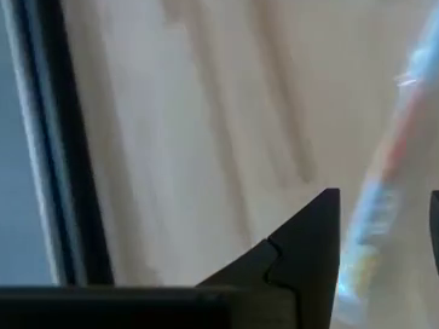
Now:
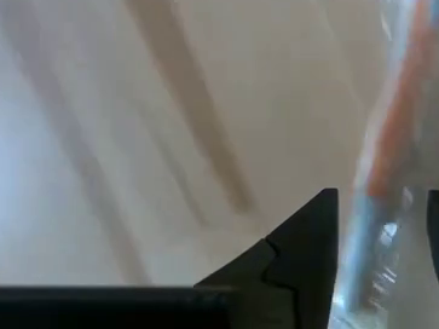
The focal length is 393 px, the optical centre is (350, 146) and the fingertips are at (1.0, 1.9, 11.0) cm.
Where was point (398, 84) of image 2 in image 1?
[401, 123]
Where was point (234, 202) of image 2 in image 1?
[302, 176]
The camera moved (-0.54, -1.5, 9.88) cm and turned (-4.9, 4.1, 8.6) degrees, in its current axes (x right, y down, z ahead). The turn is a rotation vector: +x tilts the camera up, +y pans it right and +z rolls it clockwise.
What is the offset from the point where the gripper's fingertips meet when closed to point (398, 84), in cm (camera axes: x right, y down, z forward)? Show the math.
Match in image 1: (401, 123)
Lens distortion: small
With the camera's turn undone = (401, 123) rotated by (4.9, -4.1, -8.6) degrees = (367, 84)
Parallax in x = 367 − 398 = -31 px
Pixels from centre = 367 − 350 = 17 px
Depth = (focal length × move right − pixels from centre × move ahead) ÷ parallax = (393 × (-0.54) − 17 × 9.88) ÷ (-31) = (-212.22 − 167.96) ÷ (-31) = -380.18 ÷ (-31) = 12.3 cm
Right of the camera = (x − centre x) × depth ÷ focal length = (398 − 350) × 12.3 ÷ 393 = 1.5 cm
Down from the camera = (y − centre y) × depth ÷ focal length = (84 − 146) × 12.3 ÷ 393 = -1.9 cm
From the fingertips = (right, down, depth) − fingertips = (1.5, -1.9, 12.3) − (1.0, 1.9, 11.0) = (0.5, -3.8, 1.3) cm
Is that point where the fingertips would close? no
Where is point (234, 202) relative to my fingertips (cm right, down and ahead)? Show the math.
Match in image 1: (302, 176)
Lens distortion: small
With the camera's turn undone = (302, 176) rotated by (4.9, -4.1, -8.6) degrees = (276, 152)
Parallax in y = 152 − 202 = -50 px
Pixels from centre = 152 − 146 = 6 px
Depth = (focal length × move down − pixels from centre × move ahead) ÷ parallax = (393 × (-1.5) − 6 × 9.88) ÷ (-50) = (-589.5 − 59.28) ÷ (-50) = -648.78 ÷ (-50) = 13.0 cm
Right of the camera = (x − centre x) × depth ÷ focal length = (234 − 350) × 13.0 ÷ 393 = -3.8 cm
Down from the camera = (y − centre y) × depth ÷ focal length = (202 − 146) × 13.0 ÷ 393 = 1.9 cm
From the fingertips = (right, down, depth) − fingertips = (-3.8, 1.9, 13.0) − (1.0, 1.9, 11.0) = (-4.8, 0.0, 2.0) cm
Is that point where the fingertips would close? no
